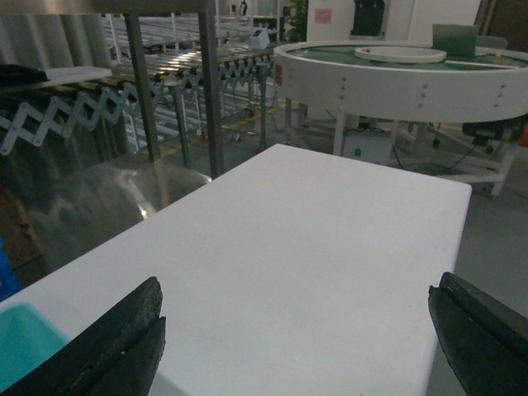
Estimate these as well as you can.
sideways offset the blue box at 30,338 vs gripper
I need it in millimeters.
left 225

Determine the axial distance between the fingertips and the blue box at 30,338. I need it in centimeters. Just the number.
12.4

